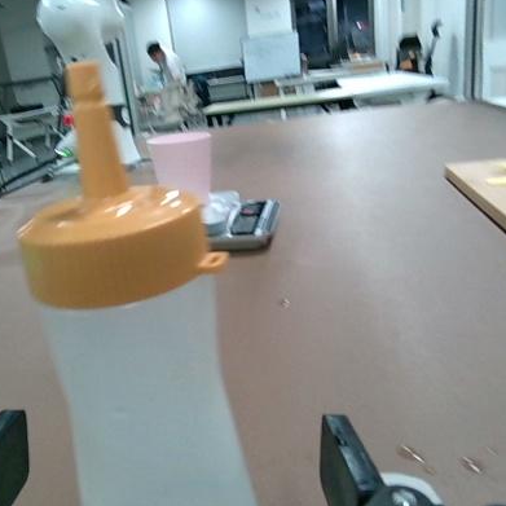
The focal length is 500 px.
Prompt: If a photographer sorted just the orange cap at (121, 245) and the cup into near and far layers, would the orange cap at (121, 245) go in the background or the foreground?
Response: the foreground

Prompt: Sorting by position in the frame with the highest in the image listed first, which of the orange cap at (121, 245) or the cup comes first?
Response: the cup

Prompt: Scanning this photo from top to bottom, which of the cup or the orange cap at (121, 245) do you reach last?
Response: the orange cap

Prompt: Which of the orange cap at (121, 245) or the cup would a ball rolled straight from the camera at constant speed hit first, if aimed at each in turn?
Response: the orange cap

